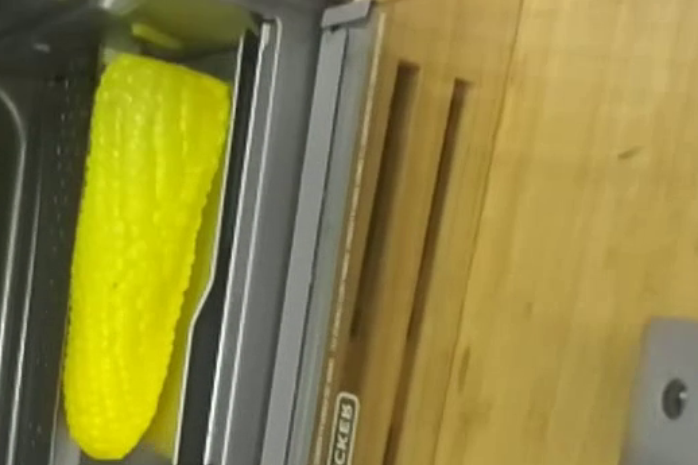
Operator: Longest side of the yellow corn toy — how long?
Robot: around 16 centimetres
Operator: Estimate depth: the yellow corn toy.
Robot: Around 36 centimetres.
